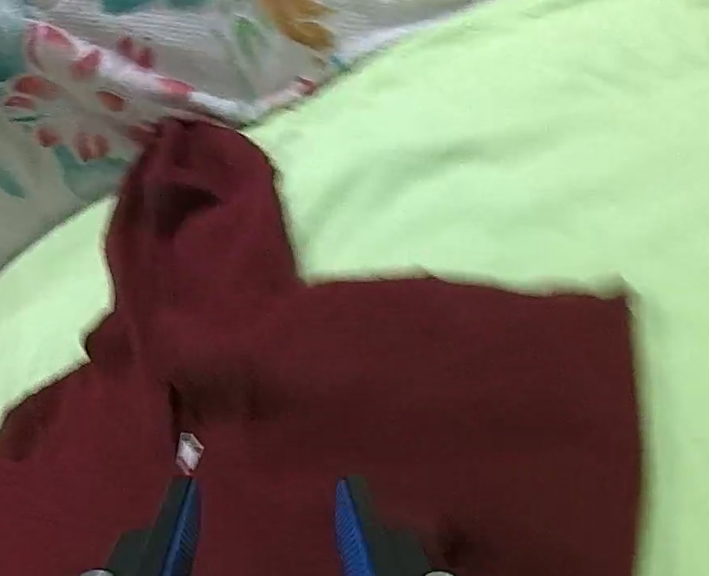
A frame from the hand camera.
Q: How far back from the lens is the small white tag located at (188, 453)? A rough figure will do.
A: 28 centimetres
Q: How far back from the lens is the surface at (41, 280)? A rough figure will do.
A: 50 centimetres
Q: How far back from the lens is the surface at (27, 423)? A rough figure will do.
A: 35 centimetres
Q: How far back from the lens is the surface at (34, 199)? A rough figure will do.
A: 52 centimetres
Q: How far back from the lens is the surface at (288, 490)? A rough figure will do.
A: 22 centimetres
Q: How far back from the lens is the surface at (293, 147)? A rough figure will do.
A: 45 centimetres
